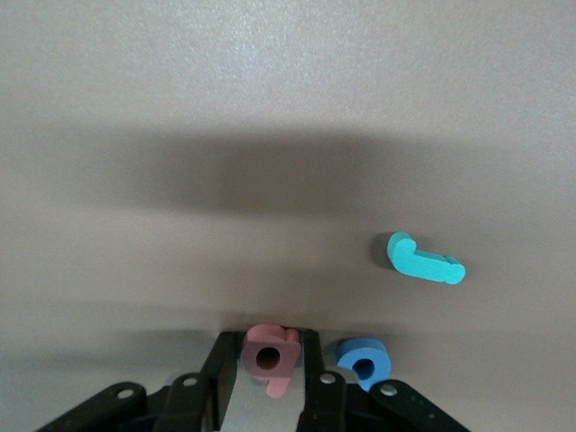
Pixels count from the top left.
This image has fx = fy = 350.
**I want to know how far the point at (x=18, y=121) is from the camera. In meters, please. Leave out the unit.**
0.123

**I want to know how far the point at (x=362, y=220) is from the camera. In meters, please. Leave out the unit.**
0.140

**I want to know how far the point at (x=149, y=269) is from the camera. In meters, please. Leave out the unit.**
0.143

**I want to know how far the point at (x=295, y=400) is from the camera. In meters, please. Leave out the unit.**
0.167

